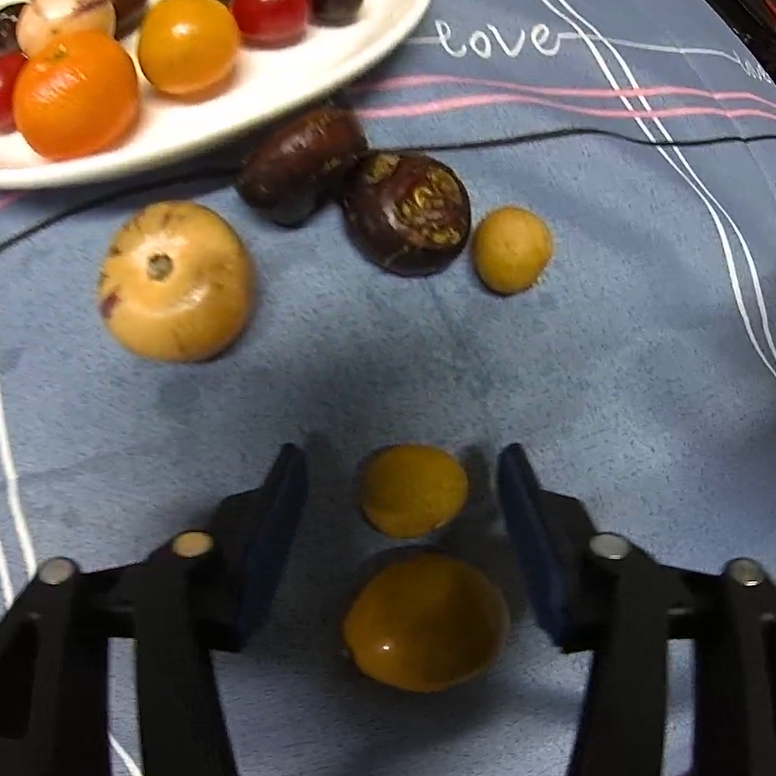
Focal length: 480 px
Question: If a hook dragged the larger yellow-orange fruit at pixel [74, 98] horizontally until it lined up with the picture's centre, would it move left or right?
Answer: right

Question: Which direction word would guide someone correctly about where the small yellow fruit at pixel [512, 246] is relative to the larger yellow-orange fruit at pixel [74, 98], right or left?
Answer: right

